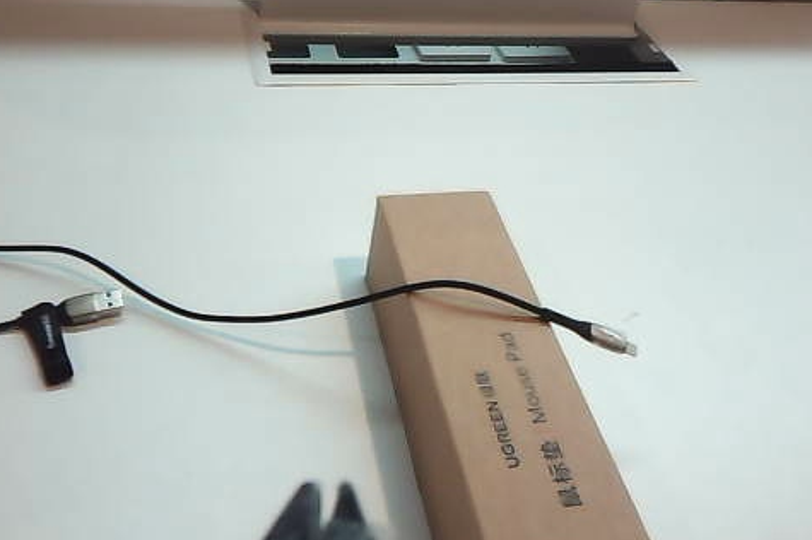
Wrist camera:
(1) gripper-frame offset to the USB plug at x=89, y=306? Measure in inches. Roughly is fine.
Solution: In the end effector's own frame, reaching the USB plug at x=89, y=306 takes a move of 6 in to the left, 7 in down and 10 in forward.
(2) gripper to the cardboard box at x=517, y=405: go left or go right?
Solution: In the photo, the cardboard box at x=517, y=405 is found to the right of the gripper.
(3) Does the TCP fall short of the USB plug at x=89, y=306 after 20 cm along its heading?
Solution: yes
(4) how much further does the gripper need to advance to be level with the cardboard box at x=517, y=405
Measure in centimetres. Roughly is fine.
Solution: The along-axis distance from the fingertips to the cardboard box at x=517, y=405 works out to 18 cm.
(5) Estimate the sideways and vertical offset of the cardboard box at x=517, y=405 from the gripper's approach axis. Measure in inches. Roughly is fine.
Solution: In the gripper frame, pointing the fingers straight at the cardboard box at x=517, y=405 calls for a shift of 2 in to the right and 6 in down.
